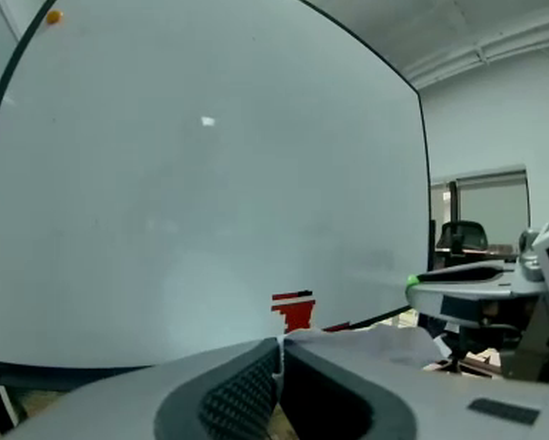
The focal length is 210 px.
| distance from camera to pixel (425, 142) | 75.9 cm |
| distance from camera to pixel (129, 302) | 26.1 cm |
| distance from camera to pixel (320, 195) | 44.3 cm |
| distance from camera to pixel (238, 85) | 36.2 cm |
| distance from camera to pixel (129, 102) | 27.1 cm |
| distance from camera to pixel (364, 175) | 52.4 cm |
